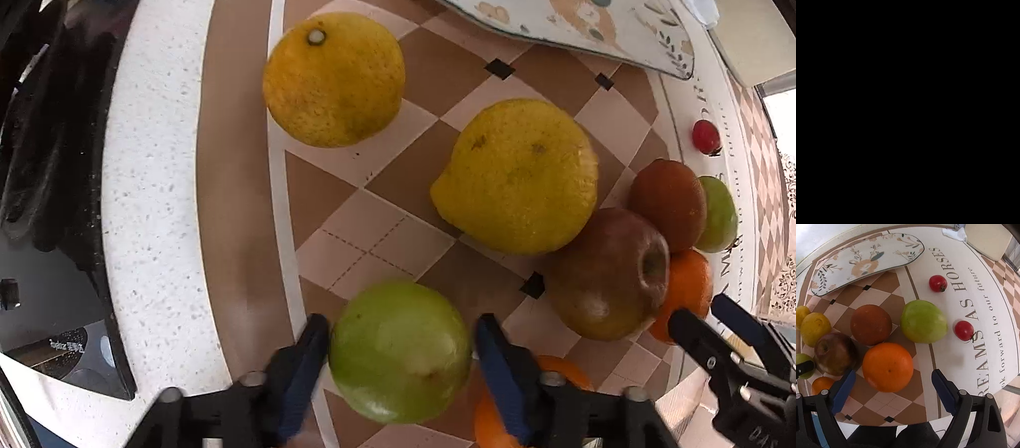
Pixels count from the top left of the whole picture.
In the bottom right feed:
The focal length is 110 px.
the brown round fruit seen at <870, 325> span across (centimetres): 5.2
deeper of the large orange seen at <887, 367> and the long flower-patterned plate seen at <876, 253>: long flower-patterned plate
the brown round fruit seen at <870, 325> distance from lens (centimetres): 11.7
